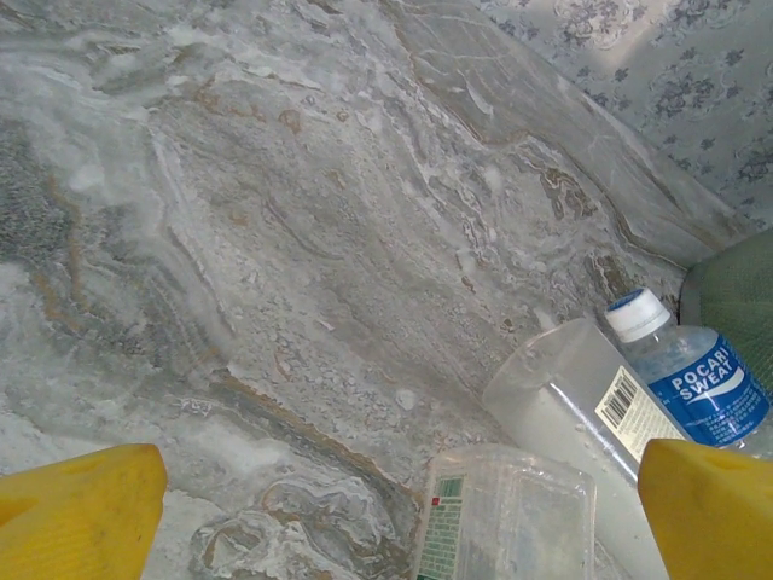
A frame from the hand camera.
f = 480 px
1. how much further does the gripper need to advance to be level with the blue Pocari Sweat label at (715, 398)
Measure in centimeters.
Something like 13.4 cm.
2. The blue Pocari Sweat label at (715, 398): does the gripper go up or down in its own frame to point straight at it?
You'd move down.
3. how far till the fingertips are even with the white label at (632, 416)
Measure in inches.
Something like 4.0 in.
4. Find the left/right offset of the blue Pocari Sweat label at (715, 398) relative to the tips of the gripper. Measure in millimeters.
169 mm right.
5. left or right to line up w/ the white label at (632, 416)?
Easy: right.
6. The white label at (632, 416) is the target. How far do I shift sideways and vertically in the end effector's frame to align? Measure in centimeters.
Move the gripper 10.7 cm right and 7.2 cm down.
